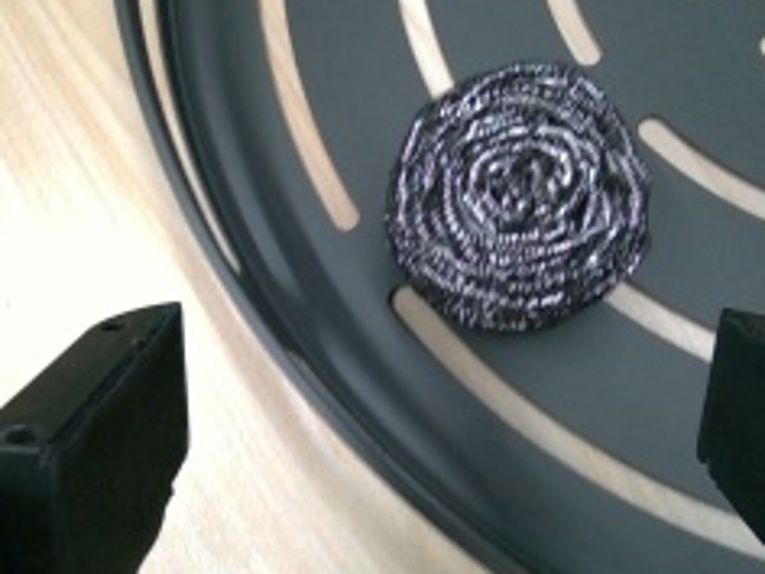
Q1. What would you say the width of the round steel wool scourer seen at (517, 205) is?
(A) 125 mm (B) 84 mm (C) 56 mm
A1. C

